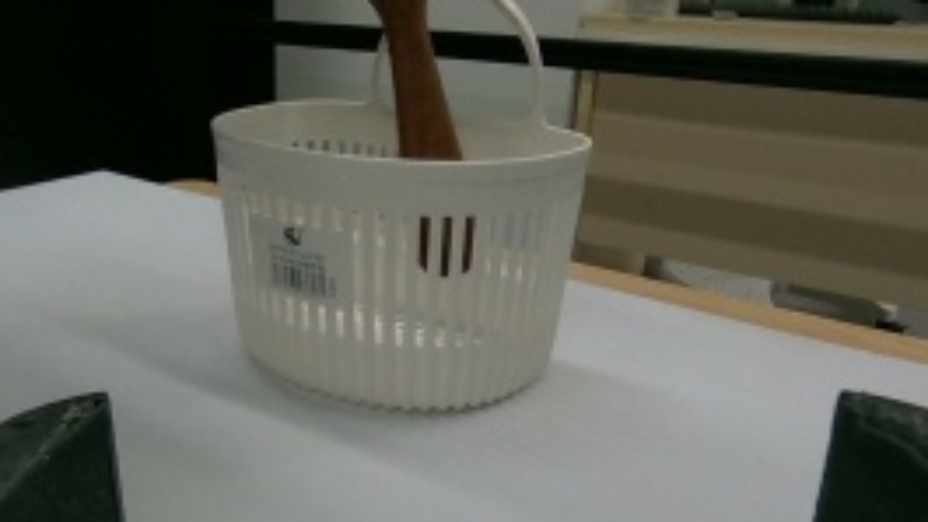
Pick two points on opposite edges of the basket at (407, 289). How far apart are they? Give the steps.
Physical span ≈ 14.3 cm
Edges: (227, 225), (581, 180)
Span in pixels = sqrt((581 - 227)^2 + (225 - 180)^2) = 357 px
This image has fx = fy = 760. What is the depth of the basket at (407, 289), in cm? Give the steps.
Depth = focal length * physical span / span in pixels = 760 * 14.3 / 357 = 30.4 cm
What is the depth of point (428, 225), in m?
0.271
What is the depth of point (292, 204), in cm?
27.9
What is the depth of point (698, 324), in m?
0.408
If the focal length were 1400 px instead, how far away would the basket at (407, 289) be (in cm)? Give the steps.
Depth = focal length * physical span / span in pixels = 1400 * 14.3 / 357 = 56.1 cm
